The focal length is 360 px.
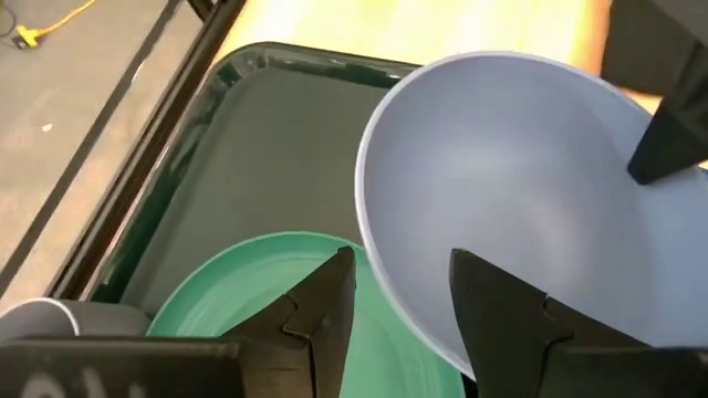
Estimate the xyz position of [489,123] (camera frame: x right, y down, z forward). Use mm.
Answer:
(67, -41, 182)

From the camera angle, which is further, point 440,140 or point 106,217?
point 106,217

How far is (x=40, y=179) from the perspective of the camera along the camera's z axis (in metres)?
1.58

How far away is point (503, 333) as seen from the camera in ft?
0.23

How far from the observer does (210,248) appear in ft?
1.12

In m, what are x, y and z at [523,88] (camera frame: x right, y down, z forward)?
(0.082, -0.056, 0.176)

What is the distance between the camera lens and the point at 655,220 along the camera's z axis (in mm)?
163

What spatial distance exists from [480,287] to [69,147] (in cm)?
206.8

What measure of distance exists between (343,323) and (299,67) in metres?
0.36

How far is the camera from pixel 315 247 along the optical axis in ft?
0.98

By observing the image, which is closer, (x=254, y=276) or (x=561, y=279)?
(x=561, y=279)

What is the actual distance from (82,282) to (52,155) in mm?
1735

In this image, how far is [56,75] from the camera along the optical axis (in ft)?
5.92

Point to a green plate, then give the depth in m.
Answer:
(260, 293), 0.308 m

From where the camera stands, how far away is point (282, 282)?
307 mm

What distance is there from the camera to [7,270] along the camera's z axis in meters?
1.38

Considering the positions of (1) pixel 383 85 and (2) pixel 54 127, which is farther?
(2) pixel 54 127

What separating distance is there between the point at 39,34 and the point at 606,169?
269.2 centimetres
